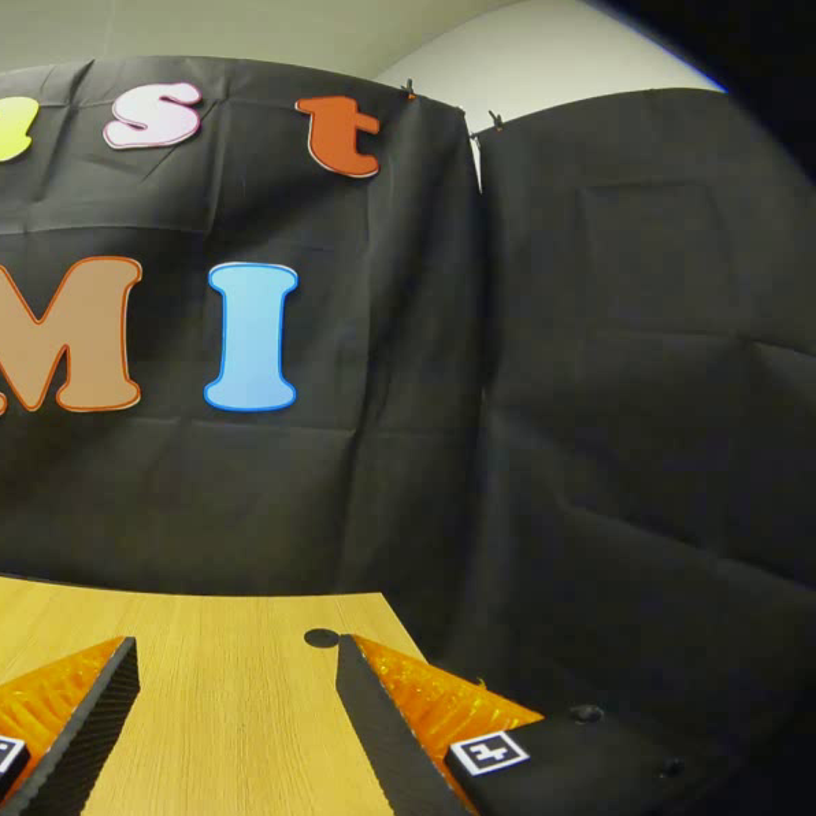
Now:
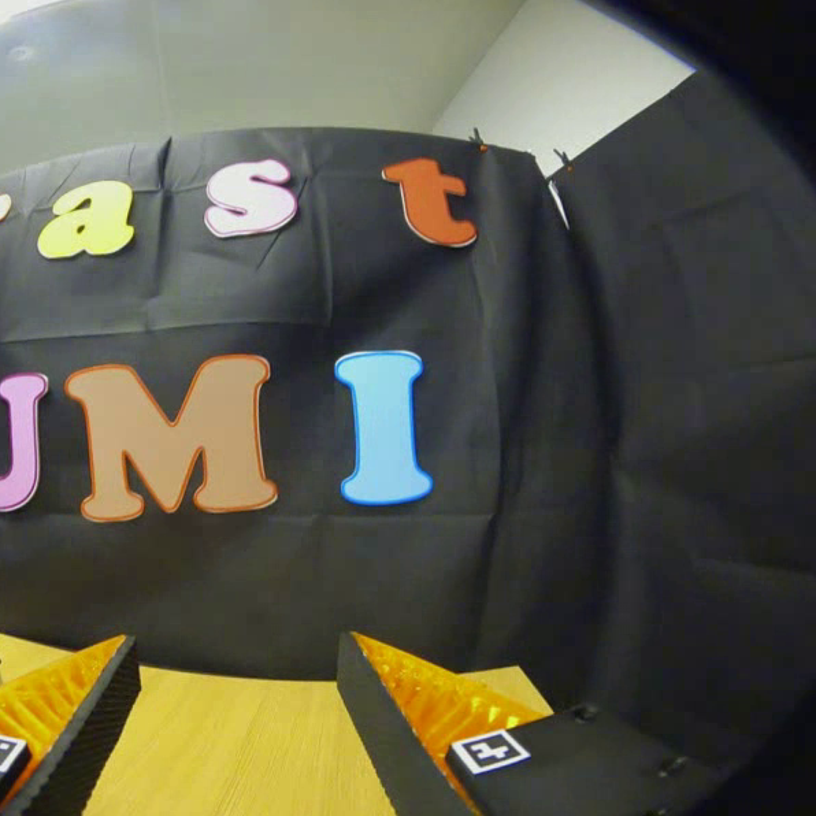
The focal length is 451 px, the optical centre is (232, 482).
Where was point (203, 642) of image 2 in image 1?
[62, 549]
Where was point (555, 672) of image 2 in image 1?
[422, 601]
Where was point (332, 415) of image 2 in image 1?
[201, 321]
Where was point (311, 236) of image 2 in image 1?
[206, 152]
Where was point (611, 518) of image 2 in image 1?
[480, 449]
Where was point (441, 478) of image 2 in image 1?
[305, 390]
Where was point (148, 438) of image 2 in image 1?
[13, 335]
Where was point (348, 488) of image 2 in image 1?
[211, 392]
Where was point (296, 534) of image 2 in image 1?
[157, 437]
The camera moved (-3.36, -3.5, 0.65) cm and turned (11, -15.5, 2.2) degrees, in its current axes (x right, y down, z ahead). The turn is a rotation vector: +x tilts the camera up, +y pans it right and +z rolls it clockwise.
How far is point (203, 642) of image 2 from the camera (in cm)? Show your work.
Match in image 1: (62, 549)
Lens distortion: too large to triangulate
Estimated depth ≈ 74.8 cm
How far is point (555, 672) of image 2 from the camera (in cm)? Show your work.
Match in image 1: (422, 601)
Lens distortion: too large to triangulate
Estimated depth ≈ 63.1 cm
